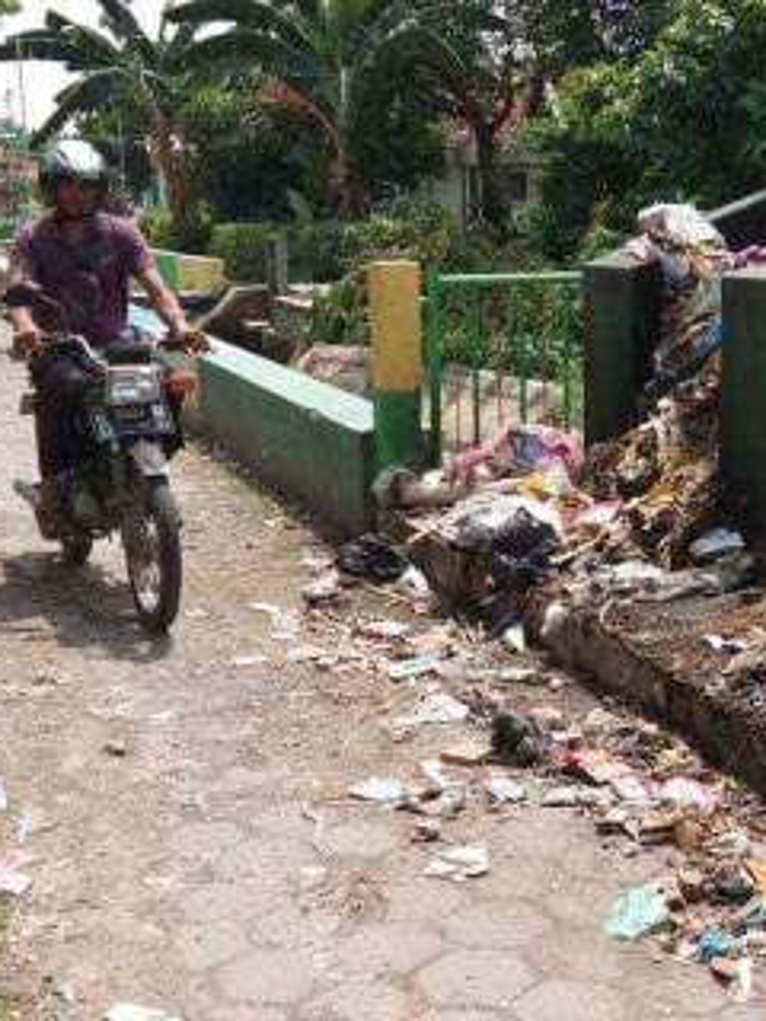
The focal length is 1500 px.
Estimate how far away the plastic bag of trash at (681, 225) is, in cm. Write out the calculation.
Opposite edges: (637, 223), (724, 237)
Actual size: about 36.1 cm
Apparent size = sqrt((724 - 637)^2 + (237 - 223)^2) = 88 px
Distance = focal length * actual size / apparent size = 1500 * 36.1 / 88 = 615.3 cm
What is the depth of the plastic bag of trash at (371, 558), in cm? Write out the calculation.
Opposite edges: (336, 550), (407, 567)
Actual size: about 31.3 cm
Apparent size = sqrt((407 - 336)^2 + (567 - 550)^2) = 73 px
Distance = focal length * actual size / apparent size = 1500 * 31.3 / 73 = 643.2 cm
